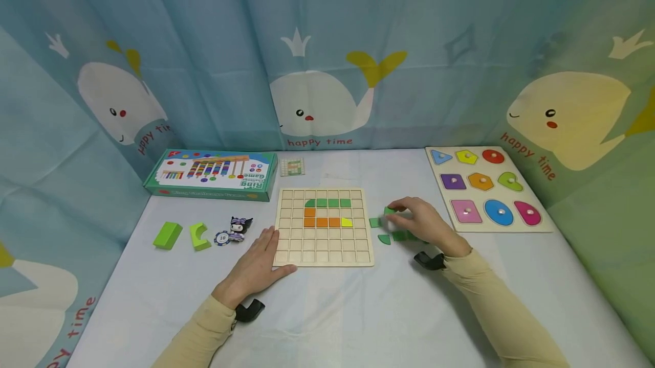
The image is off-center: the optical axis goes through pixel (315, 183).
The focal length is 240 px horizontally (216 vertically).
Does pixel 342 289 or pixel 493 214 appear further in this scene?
pixel 493 214

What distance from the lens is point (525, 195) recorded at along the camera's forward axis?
0.621 metres

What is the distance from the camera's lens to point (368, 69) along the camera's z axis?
1.653ft

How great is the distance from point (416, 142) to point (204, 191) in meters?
0.605

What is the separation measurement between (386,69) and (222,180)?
47.1cm

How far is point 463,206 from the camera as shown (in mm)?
598

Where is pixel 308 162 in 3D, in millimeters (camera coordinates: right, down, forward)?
(-20, -69, 713)

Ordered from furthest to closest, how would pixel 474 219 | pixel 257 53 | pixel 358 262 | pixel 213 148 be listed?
pixel 213 148 > pixel 474 219 > pixel 358 262 > pixel 257 53

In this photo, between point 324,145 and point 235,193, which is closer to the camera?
point 235,193

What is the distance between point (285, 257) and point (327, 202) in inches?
7.06

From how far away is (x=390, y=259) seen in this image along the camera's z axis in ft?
1.737

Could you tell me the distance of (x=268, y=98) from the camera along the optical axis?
546 millimetres

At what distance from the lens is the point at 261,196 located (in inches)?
24.29

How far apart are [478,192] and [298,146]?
49.9cm

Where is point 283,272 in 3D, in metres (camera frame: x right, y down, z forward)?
(-0.065, 0.203, 0.498)

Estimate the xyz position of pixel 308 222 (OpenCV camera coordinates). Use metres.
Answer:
(-0.015, 0.105, 0.583)

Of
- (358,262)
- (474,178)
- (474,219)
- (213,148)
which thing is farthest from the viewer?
(213,148)

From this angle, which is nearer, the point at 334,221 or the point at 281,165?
the point at 334,221

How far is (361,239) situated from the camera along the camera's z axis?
55.4 cm

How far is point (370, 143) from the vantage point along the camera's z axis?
0.711m

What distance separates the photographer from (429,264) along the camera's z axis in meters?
0.477

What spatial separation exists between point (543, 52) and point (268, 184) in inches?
26.44

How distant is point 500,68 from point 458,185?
0.304 meters
